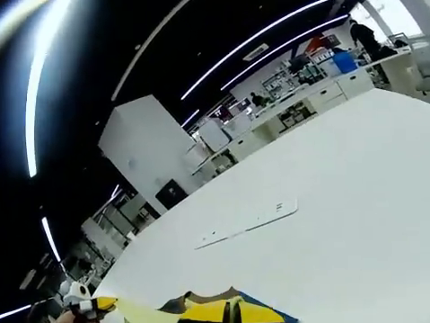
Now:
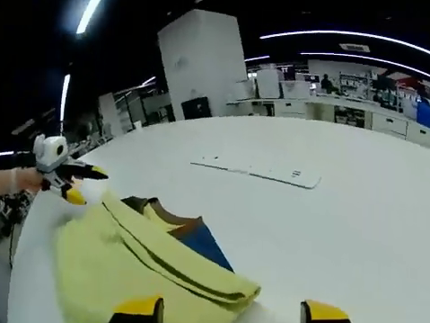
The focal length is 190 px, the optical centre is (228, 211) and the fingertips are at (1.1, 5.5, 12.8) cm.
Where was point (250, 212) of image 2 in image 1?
[265, 261]
